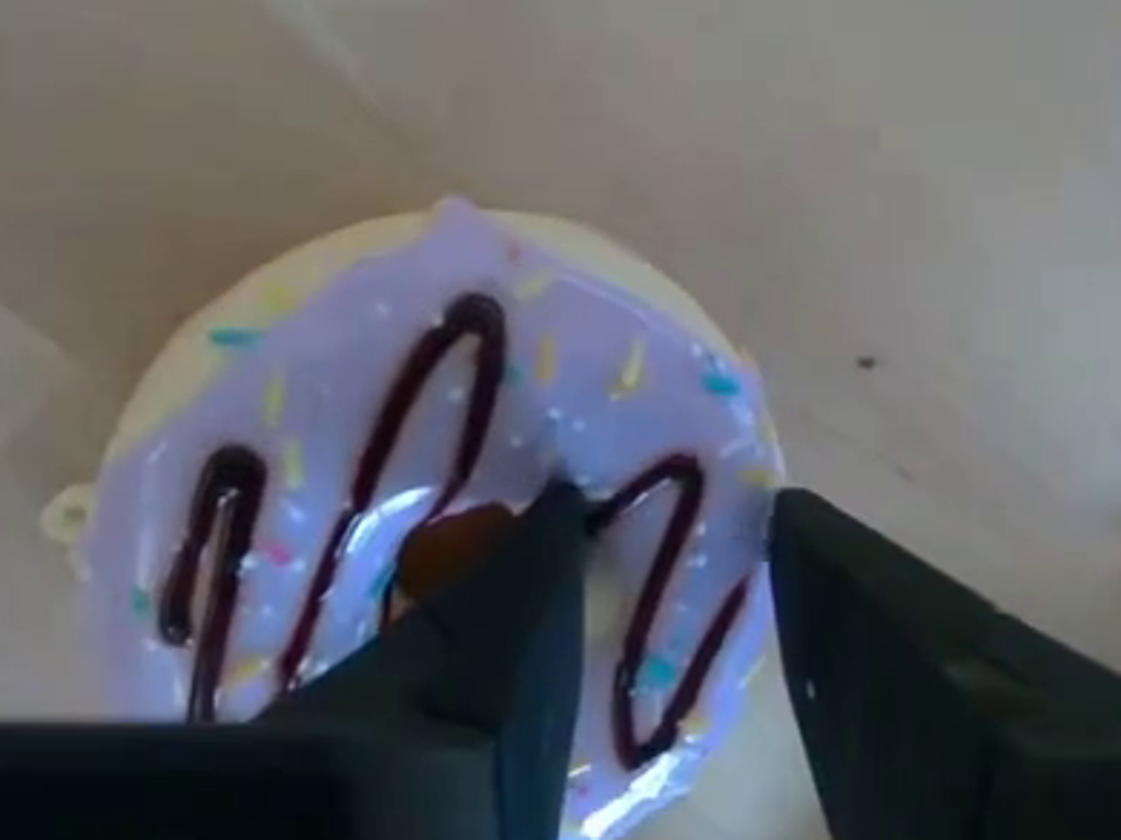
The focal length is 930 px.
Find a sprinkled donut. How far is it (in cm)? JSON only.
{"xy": [463, 354], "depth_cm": 8.6}
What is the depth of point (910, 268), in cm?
13.3
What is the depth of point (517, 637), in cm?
6.6
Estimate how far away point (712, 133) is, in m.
0.12
